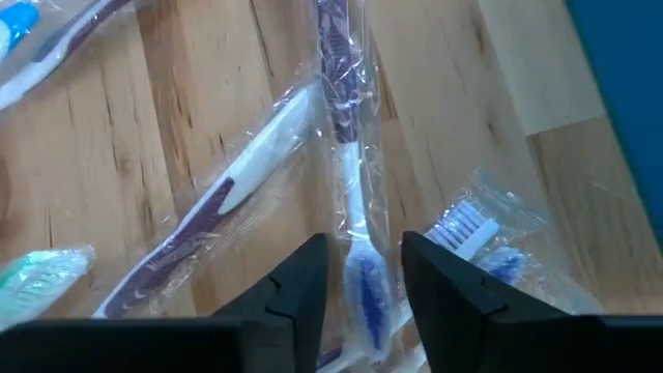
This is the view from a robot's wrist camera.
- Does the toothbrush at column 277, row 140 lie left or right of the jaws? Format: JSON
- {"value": "left"}
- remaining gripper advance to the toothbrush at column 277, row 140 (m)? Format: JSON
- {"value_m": 0.019}
